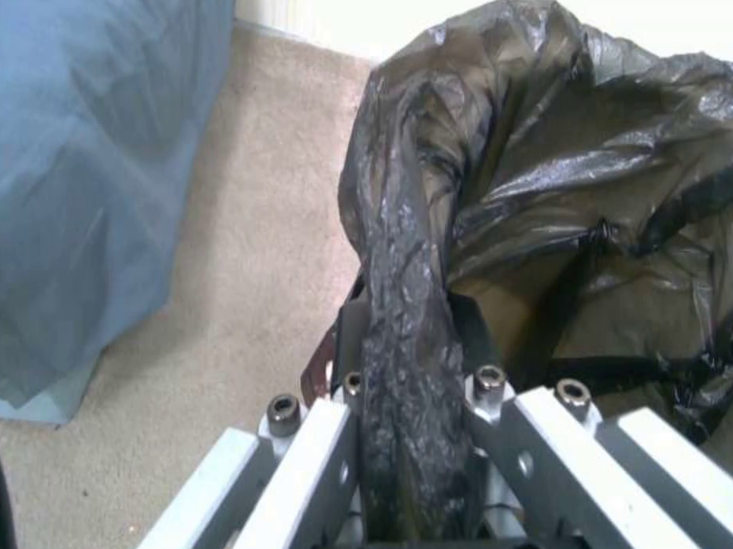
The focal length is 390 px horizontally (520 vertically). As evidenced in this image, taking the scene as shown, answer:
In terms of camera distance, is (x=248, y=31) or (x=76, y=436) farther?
(x=248, y=31)

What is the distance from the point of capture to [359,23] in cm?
90.9

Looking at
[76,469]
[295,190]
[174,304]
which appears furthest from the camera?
[295,190]

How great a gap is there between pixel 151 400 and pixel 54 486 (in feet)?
0.354

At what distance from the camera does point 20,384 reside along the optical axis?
319mm

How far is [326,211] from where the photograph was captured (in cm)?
66.0

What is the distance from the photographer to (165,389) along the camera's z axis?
0.467 m

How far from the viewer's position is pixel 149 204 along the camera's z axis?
362 mm

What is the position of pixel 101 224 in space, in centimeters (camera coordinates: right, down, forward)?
(-21.7, -3.1, 31.2)

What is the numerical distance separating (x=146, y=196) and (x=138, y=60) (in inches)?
3.51

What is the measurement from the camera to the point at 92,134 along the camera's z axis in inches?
11.17

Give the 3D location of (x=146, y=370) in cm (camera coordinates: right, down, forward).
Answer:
(-27.2, 8.9, 47.3)

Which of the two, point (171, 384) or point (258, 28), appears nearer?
point (171, 384)

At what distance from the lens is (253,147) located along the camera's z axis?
684 mm

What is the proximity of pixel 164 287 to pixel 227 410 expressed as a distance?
0.488 feet

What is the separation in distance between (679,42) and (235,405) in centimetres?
116.0

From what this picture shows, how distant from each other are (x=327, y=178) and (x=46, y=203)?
0.467 metres

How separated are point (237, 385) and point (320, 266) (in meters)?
0.187

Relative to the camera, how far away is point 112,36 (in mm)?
316

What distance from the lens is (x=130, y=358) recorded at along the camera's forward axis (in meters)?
0.476

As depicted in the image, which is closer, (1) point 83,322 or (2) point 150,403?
(1) point 83,322

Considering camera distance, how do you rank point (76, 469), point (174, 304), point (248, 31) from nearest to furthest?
point (76, 469), point (174, 304), point (248, 31)

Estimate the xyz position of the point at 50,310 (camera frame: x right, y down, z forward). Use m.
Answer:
(-0.250, 0.021, 0.302)
